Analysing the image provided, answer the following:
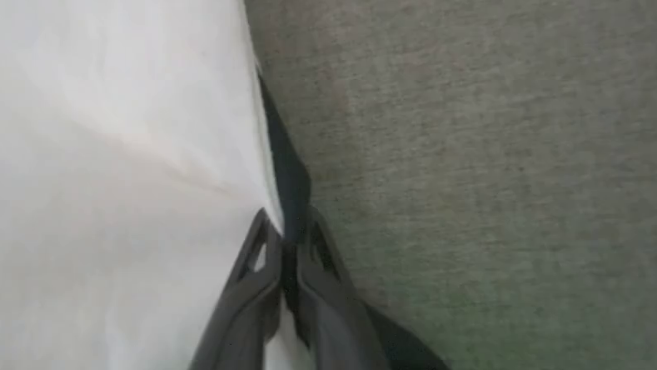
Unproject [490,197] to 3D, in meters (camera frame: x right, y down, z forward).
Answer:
(0.041, 0.003, 0.108)

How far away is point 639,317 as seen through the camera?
101mm

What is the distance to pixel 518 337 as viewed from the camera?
0.103 meters

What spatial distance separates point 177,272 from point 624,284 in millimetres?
112

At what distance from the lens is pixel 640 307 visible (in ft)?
0.332

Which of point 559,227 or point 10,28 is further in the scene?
point 10,28

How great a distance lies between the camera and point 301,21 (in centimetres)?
12.3

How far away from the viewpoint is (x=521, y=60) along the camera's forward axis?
0.113 meters

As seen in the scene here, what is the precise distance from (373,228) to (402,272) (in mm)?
13

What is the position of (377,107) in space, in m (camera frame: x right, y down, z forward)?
(0.013, -0.022, 0.115)

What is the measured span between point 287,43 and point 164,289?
0.266ft

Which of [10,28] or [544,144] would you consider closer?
[544,144]

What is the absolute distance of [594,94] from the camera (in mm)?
109

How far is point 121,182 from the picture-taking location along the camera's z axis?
12.3 cm

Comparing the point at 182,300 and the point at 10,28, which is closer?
the point at 182,300

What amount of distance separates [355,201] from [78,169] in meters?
0.090

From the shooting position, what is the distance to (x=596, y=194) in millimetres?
105

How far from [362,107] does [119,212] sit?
8.0cm

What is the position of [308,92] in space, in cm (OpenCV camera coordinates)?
(-0.6, -2.7, 11.9)

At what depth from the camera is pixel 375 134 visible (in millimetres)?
114

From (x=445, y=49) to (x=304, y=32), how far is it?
4.1 cm
